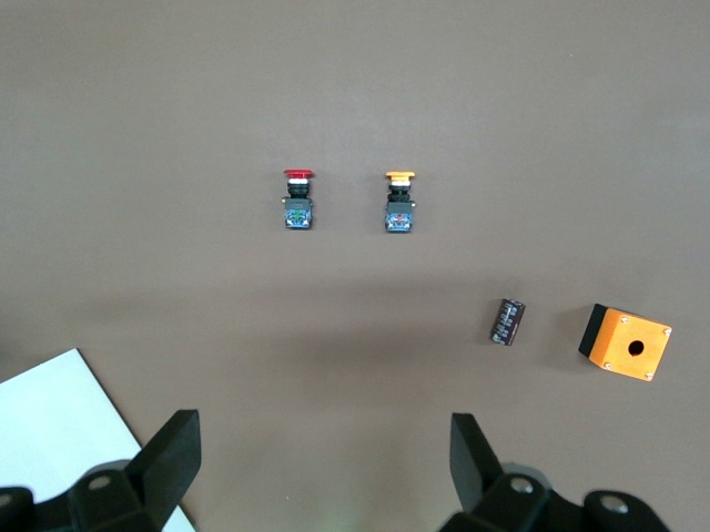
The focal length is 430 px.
[request] How far back from the lens is the point at (348, 295)?
[reply] 24.4 inches
[request] Give me the range from the camera to the point at (475, 241).
[reply] 23.8 inches
[request] How far away does the point at (199, 112) sit from the point where this was shot?
[reply] 22.9 inches
[request] how far away is the point at (52, 215) from the camera in this shot
[reply] 24.0 inches
